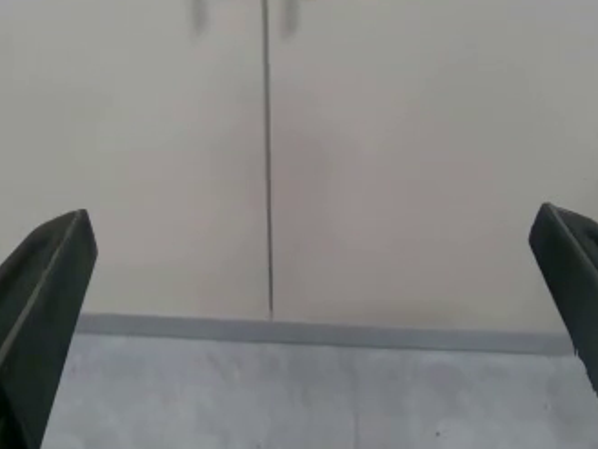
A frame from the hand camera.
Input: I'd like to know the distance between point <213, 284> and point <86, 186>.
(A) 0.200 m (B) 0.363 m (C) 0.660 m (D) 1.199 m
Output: A
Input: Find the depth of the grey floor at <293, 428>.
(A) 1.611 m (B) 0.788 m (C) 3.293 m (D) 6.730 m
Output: B
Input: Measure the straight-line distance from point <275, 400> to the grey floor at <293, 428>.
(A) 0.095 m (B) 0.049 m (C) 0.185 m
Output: B
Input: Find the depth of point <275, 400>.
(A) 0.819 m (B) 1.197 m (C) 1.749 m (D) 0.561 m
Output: A
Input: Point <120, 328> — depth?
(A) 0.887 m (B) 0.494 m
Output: A
